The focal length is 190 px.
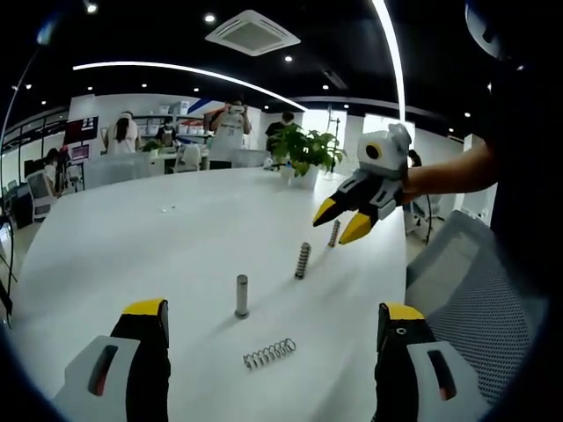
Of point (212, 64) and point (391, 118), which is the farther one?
point (391, 118)

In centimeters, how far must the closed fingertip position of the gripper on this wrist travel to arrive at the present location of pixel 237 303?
9.3

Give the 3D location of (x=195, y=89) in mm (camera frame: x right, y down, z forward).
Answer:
(-2344, -3650, 3967)

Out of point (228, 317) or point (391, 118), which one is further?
point (391, 118)

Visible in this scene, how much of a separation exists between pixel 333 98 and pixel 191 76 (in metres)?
4.09

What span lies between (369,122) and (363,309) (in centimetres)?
568.2

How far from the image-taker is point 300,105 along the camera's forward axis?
17.882ft

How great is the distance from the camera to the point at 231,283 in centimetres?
24.5

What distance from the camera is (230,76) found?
3.59 m

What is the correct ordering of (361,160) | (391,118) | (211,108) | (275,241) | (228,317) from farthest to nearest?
1. (211,108)
2. (391,118)
3. (275,241)
4. (361,160)
5. (228,317)

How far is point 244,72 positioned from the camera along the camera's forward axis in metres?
3.65

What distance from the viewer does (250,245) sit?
35.1cm

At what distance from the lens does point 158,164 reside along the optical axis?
230.1 cm

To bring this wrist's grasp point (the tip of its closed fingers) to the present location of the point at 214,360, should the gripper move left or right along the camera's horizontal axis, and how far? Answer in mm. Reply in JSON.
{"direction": "left", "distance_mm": 65}

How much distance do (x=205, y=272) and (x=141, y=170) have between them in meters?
1.00

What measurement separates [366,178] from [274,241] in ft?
0.71

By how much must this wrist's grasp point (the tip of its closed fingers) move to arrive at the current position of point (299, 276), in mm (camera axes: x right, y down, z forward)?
(29, 31, 158)

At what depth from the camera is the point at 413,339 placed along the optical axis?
0.180ft

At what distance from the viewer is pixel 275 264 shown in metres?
0.30

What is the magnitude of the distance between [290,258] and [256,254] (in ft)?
0.20

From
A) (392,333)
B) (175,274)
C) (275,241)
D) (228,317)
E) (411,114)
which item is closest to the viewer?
(392,333)

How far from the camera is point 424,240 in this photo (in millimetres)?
2619

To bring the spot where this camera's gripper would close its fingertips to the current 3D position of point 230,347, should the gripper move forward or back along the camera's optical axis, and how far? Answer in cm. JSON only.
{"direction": "forward", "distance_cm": 3.5}

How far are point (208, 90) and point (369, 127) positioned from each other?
15.695 ft

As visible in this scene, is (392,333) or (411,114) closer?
(392,333)

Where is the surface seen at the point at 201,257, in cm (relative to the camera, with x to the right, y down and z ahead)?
(-13.0, 6.6, 29.2)

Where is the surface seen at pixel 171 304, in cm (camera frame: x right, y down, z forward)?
(-13.3, 10.8, 18.5)
